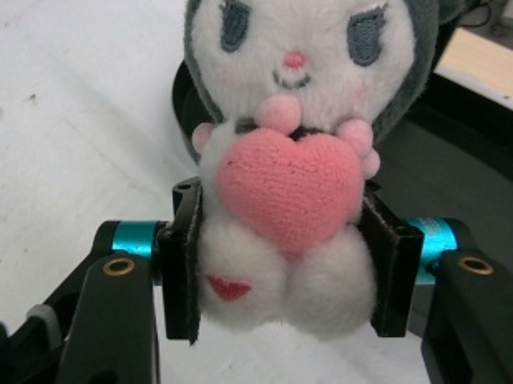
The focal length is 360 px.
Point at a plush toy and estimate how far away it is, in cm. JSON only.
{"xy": [309, 62], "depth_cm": 6.3}
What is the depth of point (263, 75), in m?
0.066
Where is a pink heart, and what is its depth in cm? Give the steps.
Pixel: (288, 180)
Edge pixels: (250, 223), (334, 138)
Span in pixels = √((334 − 250)² + (223 − 138)²) = 120 px
Real span ≈ 2.0 cm
Depth = focal length × real span ÷ span in pixels = 360 × 2.0 ÷ 120 = 6.0 cm
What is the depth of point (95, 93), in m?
0.303
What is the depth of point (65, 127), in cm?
28.7
